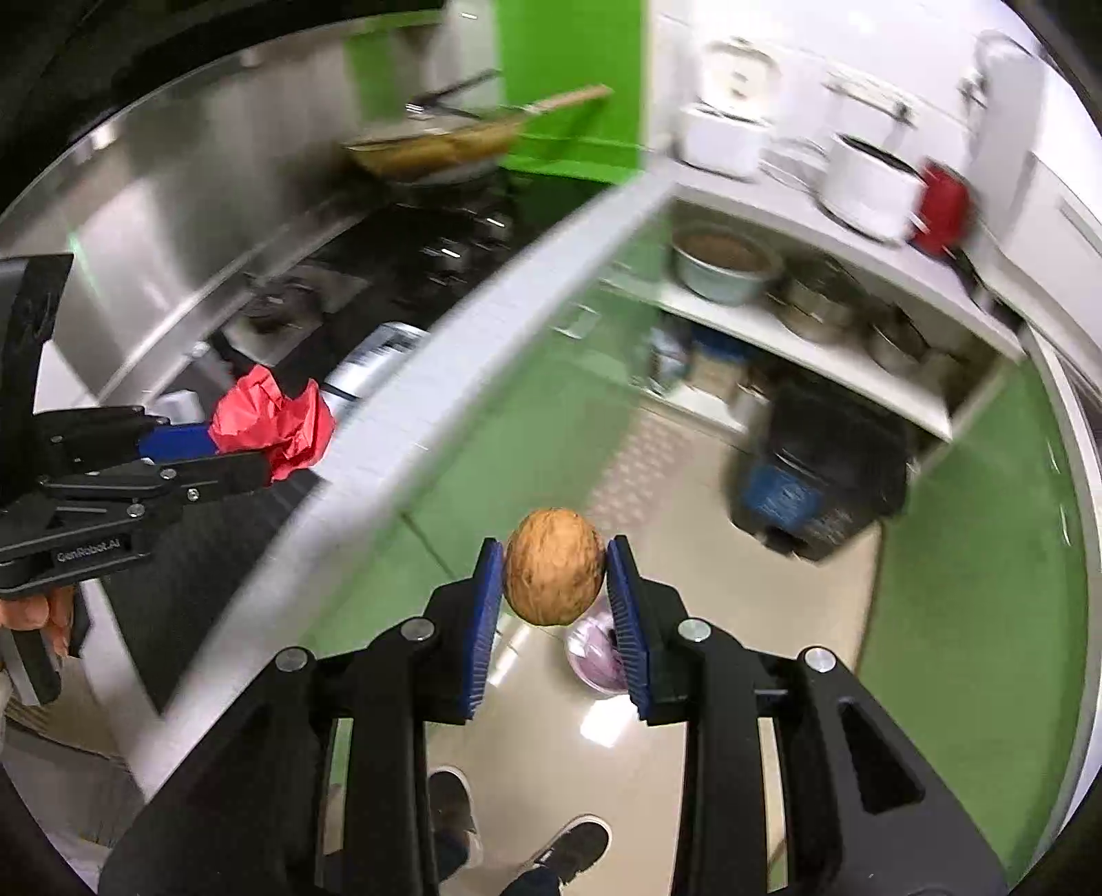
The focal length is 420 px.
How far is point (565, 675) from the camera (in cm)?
92.6
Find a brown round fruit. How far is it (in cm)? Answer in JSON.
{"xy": [552, 555], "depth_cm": 11.6}
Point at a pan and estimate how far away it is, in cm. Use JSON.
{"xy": [441, 147], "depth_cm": 50.4}
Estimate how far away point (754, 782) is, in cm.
4.0
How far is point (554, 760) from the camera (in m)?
0.797
